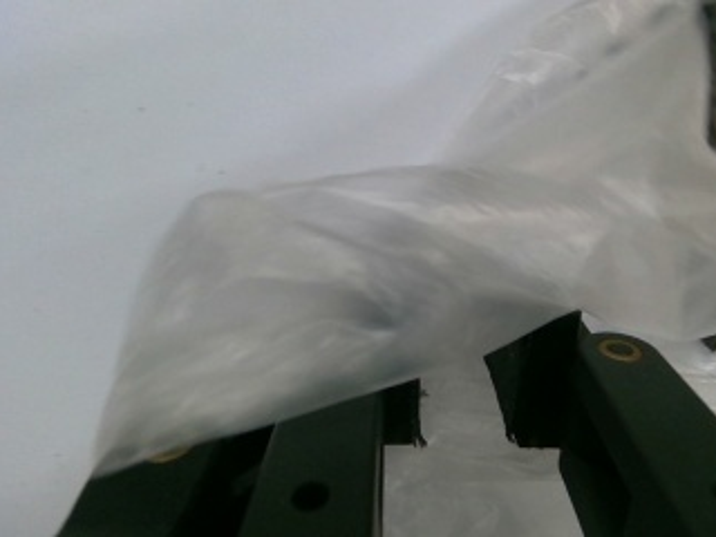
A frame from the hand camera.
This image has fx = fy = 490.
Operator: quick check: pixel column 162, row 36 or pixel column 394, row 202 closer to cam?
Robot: pixel column 394, row 202
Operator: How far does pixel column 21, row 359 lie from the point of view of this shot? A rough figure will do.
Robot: ~109 mm
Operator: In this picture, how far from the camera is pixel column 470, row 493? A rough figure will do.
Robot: ~96 mm
